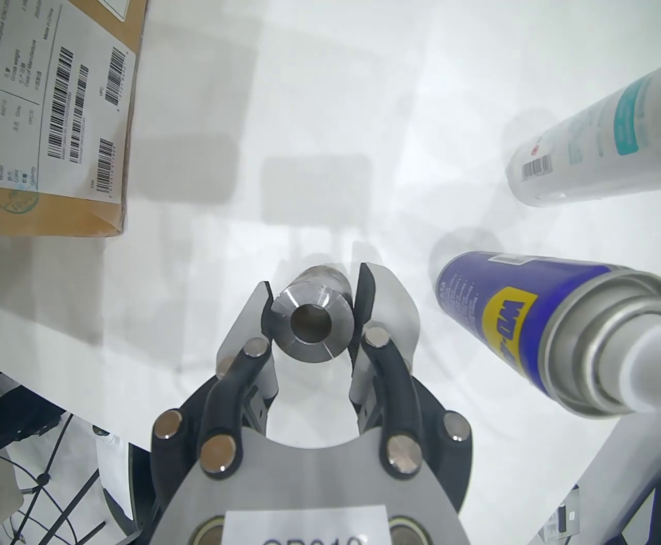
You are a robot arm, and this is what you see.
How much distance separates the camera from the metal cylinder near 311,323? Around 95 mm.
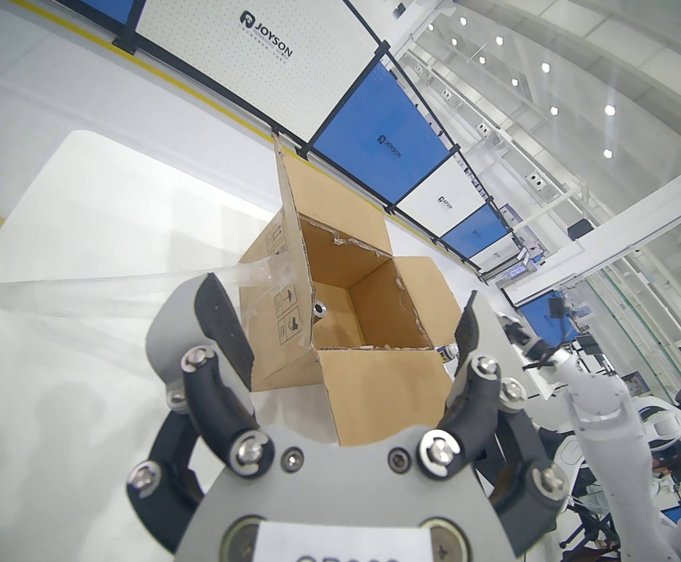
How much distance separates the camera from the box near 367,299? Around 622 mm.
